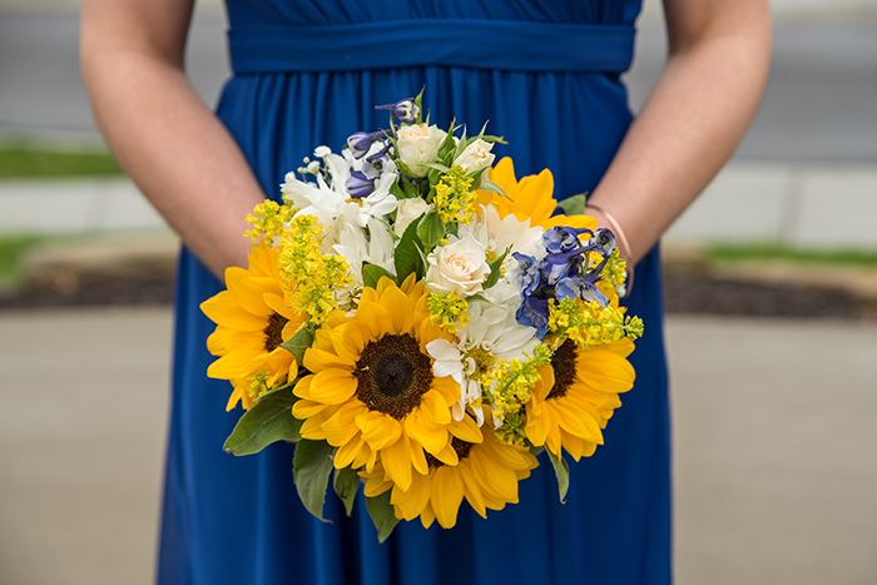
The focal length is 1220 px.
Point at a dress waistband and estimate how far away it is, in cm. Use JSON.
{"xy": [431, 46], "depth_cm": 93.0}
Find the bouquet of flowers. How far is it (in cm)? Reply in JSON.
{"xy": [424, 326], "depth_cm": 75.2}
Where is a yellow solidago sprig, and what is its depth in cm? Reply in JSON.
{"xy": [311, 269], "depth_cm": 72.6}
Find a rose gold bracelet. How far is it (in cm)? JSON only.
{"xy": [620, 241], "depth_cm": 88.5}
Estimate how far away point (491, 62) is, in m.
0.944
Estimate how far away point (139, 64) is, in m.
0.942
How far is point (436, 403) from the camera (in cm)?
74.4
